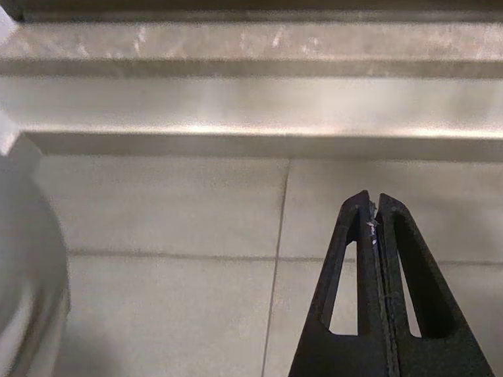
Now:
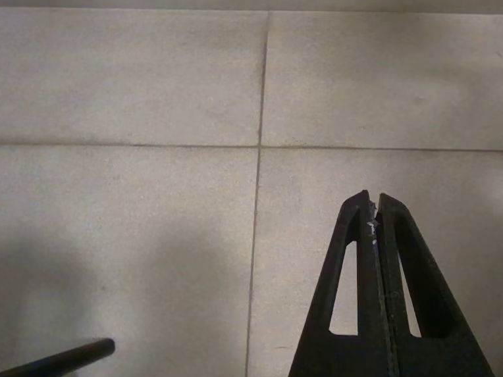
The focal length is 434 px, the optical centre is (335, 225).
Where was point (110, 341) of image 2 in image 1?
out of view
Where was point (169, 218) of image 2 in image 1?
[194, 316]
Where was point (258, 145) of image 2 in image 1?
[276, 257]
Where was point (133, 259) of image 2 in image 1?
[158, 352]
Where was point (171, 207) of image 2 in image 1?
[197, 307]
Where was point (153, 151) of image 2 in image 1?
[187, 261]
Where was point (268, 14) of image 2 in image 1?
[289, 161]
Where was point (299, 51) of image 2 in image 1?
[312, 187]
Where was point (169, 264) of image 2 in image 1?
[190, 357]
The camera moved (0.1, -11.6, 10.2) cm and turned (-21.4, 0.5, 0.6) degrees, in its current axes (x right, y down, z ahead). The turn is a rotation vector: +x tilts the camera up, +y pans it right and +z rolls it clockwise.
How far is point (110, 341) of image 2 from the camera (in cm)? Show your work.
Match in image 1: out of view, so can't triangulate
Estimated depth ≈ 64.5 cm
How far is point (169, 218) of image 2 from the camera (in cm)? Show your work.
Match in image 1: (194, 316)
Lens distortion: small
Without the rotation = (194, 316) rotated by (21.4, -0.5, -0.6) degrees = (191, 153)
Parallax in y = 153 − 218 = -65 px
Pixels from centre = 153 − 225 = -72 px
Depth = (focal length × move down − pixels from centre × move ahead) / parallax = (434 × (-11.6) − (-72) × 10.2) / (-65) = (-5034.4 − (-734.4)) / (-65) = -4300 / (-65) = 66.2 cm
